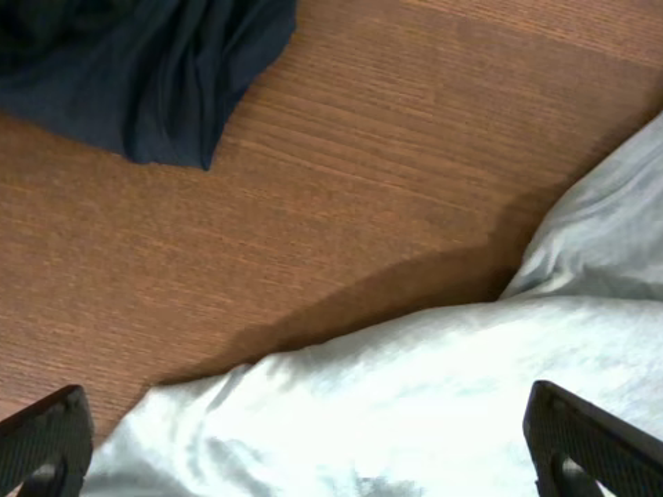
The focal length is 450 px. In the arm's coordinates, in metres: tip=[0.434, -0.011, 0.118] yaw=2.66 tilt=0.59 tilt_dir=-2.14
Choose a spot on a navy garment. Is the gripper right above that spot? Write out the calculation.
Navy garment: pixel (127, 73)
Going straight down, the gripper lands at: (293, 351)
Error right in the picture ≈ -0.075 m
Error up in the picture ≈ 0.121 m
Picture right, in the arm's axes = (cos(yaw), sin(yaw)) = (cos(2.66), sin(2.66)) = (-0.886, 0.463)
Picture up, in the arm's axes = (-sin(yaw), cos(yaw)) = (-0.463, -0.886)
Move = error right * picture right + error up * picture up = -0.075 * (-0.886, 0.463) + 0.121 * (-0.463, -0.886) = (0.010, -0.142) m
Goal = tip + move = (0.434, -0.011) + (0.010, -0.142) = (0.444, -0.153) m
Distance to move = sqrt(0.010^2 + (-0.142)^2) = 0.142 m
Lined up (within 0.02 m)? 0.142 >= 0.02, so no
